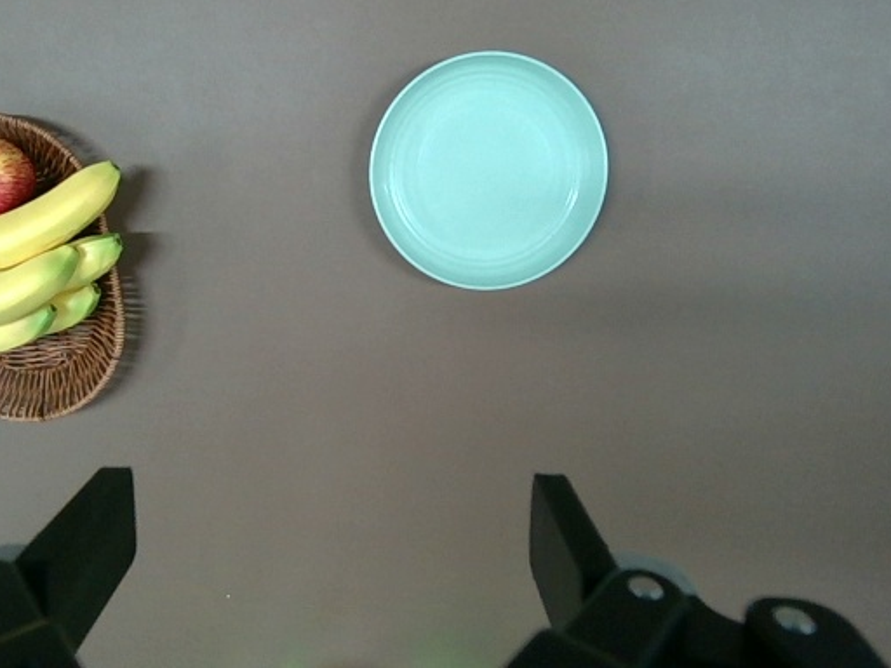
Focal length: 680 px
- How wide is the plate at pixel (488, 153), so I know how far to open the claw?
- ~19.7cm
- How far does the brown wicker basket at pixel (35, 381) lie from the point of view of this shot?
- ~62.5cm
